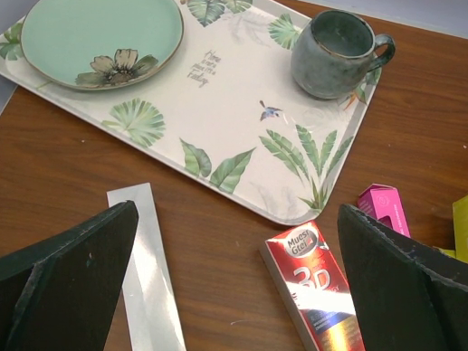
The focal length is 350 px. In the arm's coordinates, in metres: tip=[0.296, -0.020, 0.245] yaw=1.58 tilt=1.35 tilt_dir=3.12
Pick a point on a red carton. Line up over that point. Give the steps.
Red carton: at (309, 278)
Spot straight below the gripper: (216, 291)
Gap right in the image ≈ 0.085 m
Gap up in the image ≈ 0.008 m
Image right, in the arm's axes = (cos(yaw), sin(yaw)) = (cos(1.58), sin(1.58)) = (-0.009, 1.000)
Image up, in the arm's axes = (-sin(yaw), cos(yaw)) = (-1.000, -0.009)
Move = gap right * image right + gap up * image up = 0.085 * (-0.009, 1.000) + 0.008 * (-1.000, -0.009) = (-0.009, 0.085) m
Goal = tip + move = (0.296, -0.020) + (-0.009, 0.085) = (0.287, 0.065) m
Length of the move = sqrt((-0.009)^2 + 0.085^2) = 0.085 m
Already lined up (within 0.02 m)? 0.085 >= 0.02, so no
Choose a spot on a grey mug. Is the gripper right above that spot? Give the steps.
Grey mug: at (325, 61)
Spot straight below the gripper: (216, 291)
Gap right in the image ≈ 0.109 m
Gap up in the image ≈ 0.236 m
Image right, in the arm's axes = (cos(yaw), sin(yaw)) = (cos(1.58), sin(1.58)) = (-0.009, 1.000)
Image up, in the arm's axes = (-sin(yaw), cos(yaw)) = (-1.000, -0.009)
Move = gap right * image right + gap up * image up = 0.109 * (-0.009, 1.000) + 0.236 * (-1.000, -0.009) = (-0.237, 0.107) m
Goal = tip + move = (0.296, -0.020) + (-0.237, 0.107) = (0.059, 0.087) m
Length of the move = sqrt((-0.237)^2 + 0.107^2) = 0.260 m
Lined up (within 0.02 m)? 0.260 >= 0.02, so no
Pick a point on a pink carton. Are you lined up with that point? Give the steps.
Pink carton: at (379, 201)
Spot straight below the gripper: (216, 291)
Gap right in the image ≈ 0.170 m
Gap up in the image ≈ 0.088 m
Image right, in the arm's axes = (cos(yaw), sin(yaw)) = (cos(1.58), sin(1.58)) = (-0.009, 1.000)
Image up, in the arm's axes = (-sin(yaw), cos(yaw)) = (-1.000, -0.009)
Move = gap right * image right + gap up * image up = 0.170 * (-0.009, 1.000) + 0.088 * (-1.000, -0.009) = (-0.090, 0.169) m
Goal = tip + move = (0.296, -0.020) + (-0.090, 0.169) = (0.206, 0.149) m
Length of the move = sqrt((-0.090)^2 + 0.169^2) = 0.191 m
Lined up (within 0.02 m)? 0.191 >= 0.02, so no
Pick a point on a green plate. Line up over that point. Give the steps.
Green plate: at (101, 33)
Spot straight below the gripper: (216, 291)
Gap right in the image ≈ -0.165 m
Gap up in the image ≈ 0.314 m
Image right, in the arm's axes = (cos(yaw), sin(yaw)) = (cos(1.58), sin(1.58)) = (-0.009, 1.000)
Image up, in the arm's axes = (-sin(yaw), cos(yaw)) = (-1.000, -0.009)
Move = gap right * image right + gap up * image up = -0.165 * (-0.009, 1.000) + 0.314 * (-1.000, -0.009) = (-0.313, -0.168) m
Goal = tip + move = (0.296, -0.020) + (-0.313, -0.168) = (-0.017, -0.188) m
Length of the move = sqrt((-0.313)^2 + (-0.168)^2) = 0.355 m
Already lined up (within 0.02 m)? 0.355 >= 0.02, so no
